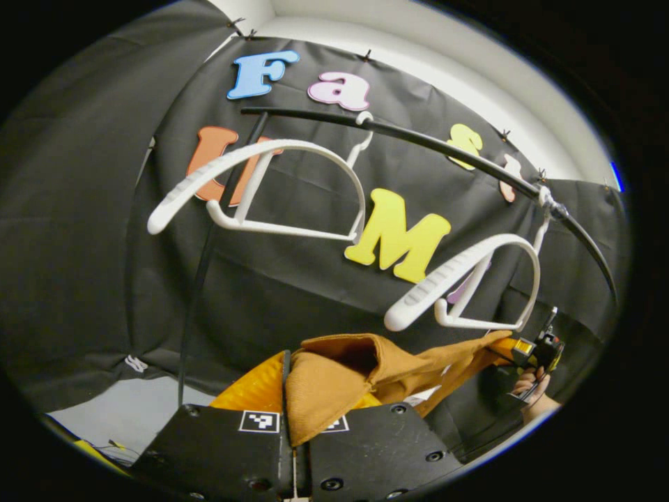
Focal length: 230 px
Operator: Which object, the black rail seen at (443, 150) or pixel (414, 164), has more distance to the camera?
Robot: pixel (414, 164)
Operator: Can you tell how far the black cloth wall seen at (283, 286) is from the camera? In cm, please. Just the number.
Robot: 64.0
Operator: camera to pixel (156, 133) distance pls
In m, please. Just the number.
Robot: 0.448
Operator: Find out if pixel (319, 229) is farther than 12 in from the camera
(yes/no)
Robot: Yes.
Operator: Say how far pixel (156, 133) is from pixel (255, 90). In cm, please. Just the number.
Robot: 37.6
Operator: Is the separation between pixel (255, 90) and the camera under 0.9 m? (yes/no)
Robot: Yes.
